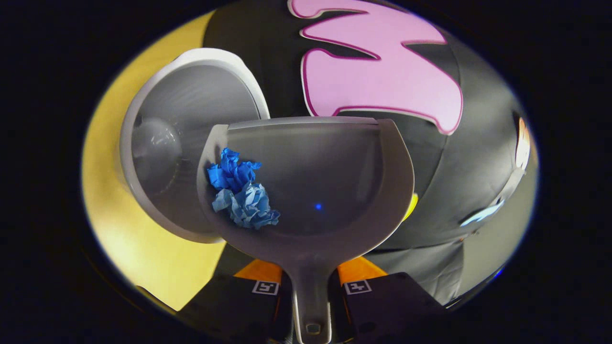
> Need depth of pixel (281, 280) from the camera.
2.9 in
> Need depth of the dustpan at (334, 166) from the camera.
5.9 in
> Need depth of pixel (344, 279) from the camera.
2.8 in
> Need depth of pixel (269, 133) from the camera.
5.9 in
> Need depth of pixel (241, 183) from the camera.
5.2 in
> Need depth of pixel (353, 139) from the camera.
5.9 in
